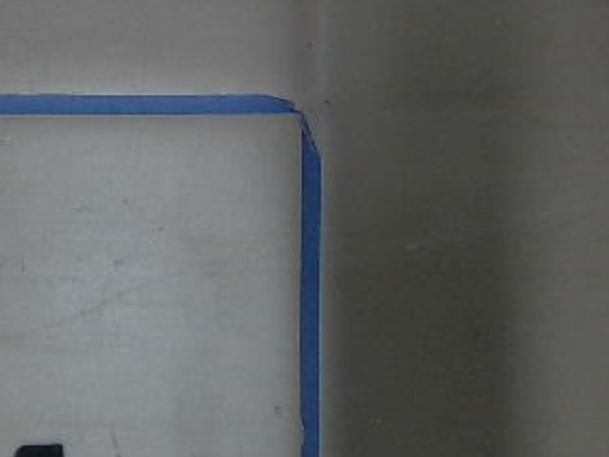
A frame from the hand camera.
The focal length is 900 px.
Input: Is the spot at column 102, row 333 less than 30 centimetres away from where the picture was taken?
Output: No.
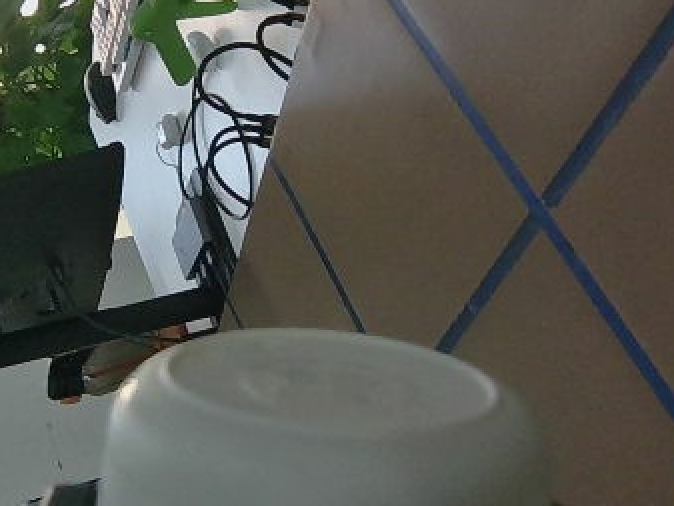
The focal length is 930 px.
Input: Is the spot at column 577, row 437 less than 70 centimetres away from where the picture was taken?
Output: Yes.
